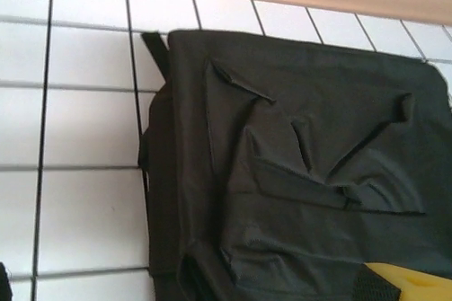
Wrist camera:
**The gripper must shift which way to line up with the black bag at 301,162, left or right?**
I'm going with right.

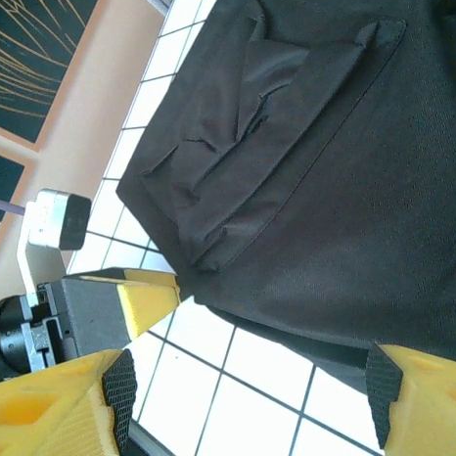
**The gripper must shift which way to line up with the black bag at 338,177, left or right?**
I'm going with right.

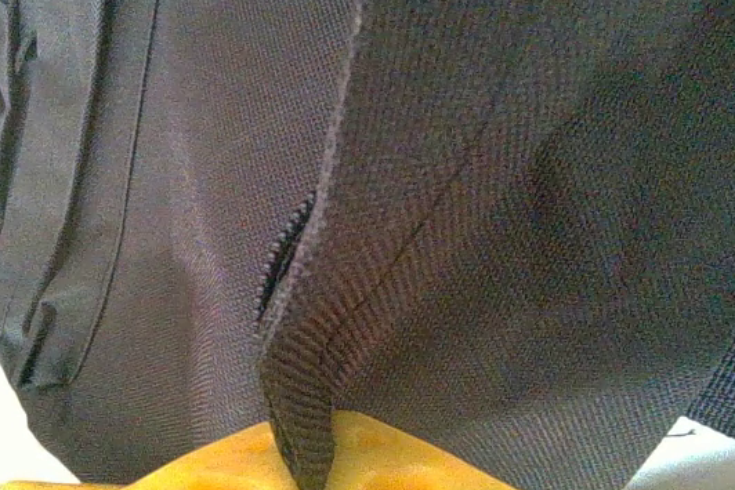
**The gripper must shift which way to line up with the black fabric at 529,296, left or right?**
I'm going with right.

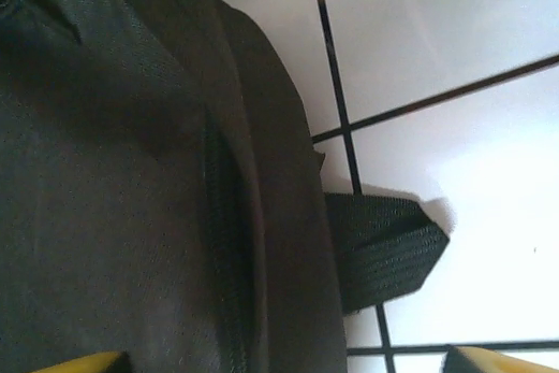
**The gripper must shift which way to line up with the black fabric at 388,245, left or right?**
I'm going with right.

